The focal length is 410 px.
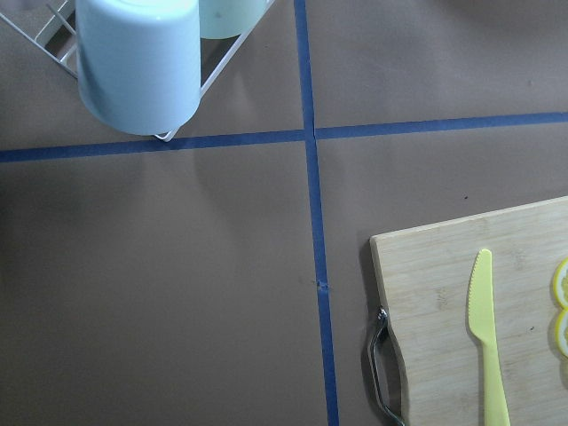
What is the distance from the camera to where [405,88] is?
0.368 m

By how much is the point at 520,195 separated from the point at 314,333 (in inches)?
8.82

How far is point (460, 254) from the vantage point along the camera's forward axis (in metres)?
0.358

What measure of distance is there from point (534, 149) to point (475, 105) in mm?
69

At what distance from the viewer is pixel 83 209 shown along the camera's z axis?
34.7 centimetres

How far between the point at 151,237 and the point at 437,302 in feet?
0.825

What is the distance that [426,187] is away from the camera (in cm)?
36.9

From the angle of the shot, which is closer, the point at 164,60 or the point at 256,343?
the point at 164,60

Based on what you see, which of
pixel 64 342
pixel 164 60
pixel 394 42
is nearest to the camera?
pixel 164 60

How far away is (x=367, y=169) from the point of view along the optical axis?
365mm

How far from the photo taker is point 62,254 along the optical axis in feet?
1.132

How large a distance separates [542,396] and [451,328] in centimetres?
10.6

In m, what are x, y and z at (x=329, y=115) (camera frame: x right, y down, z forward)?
(0.040, -0.088, 0.363)

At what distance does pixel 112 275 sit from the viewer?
13.71 inches

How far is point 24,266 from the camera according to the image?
34.2cm

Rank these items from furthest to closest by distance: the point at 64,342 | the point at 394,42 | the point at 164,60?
the point at 394,42, the point at 64,342, the point at 164,60

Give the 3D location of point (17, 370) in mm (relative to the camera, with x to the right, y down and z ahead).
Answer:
(-222, 129, 341)

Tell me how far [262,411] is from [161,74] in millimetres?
286

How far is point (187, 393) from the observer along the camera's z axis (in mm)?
354

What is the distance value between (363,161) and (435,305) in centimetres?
14.0

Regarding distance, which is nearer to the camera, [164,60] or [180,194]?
[164,60]

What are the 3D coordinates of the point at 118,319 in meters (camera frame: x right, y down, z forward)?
(-0.140, 0.088, 0.349)
